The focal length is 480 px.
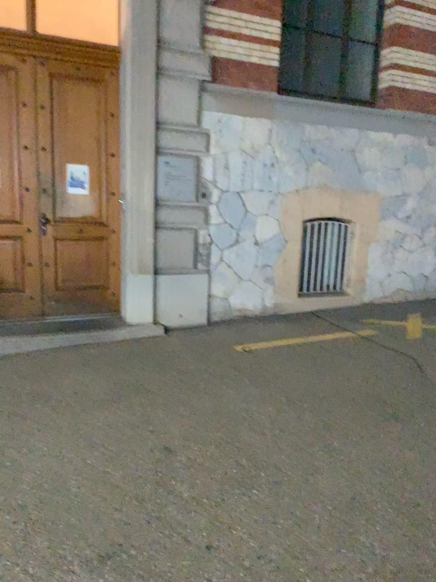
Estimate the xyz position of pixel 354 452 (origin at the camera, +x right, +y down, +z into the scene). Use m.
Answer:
(0.85, 1.04, 2.99)

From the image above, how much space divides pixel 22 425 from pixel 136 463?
0.94 metres

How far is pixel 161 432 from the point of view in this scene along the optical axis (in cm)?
319

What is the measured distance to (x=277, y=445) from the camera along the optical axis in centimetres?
305

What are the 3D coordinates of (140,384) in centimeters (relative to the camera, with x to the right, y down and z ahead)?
(-62, 81, 394)

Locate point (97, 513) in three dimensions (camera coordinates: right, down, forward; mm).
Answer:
(-590, 1131, 2381)

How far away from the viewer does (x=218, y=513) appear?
94.3 inches

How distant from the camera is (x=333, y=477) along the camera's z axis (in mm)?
2723

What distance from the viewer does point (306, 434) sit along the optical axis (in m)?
3.19

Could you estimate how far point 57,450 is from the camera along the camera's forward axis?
295 cm

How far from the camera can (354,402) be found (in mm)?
3684

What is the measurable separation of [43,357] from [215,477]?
2.50m

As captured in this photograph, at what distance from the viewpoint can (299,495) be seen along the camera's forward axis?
2557 mm

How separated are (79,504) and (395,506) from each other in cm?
162

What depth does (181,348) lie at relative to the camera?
4809mm

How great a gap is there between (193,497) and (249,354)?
7.34 feet
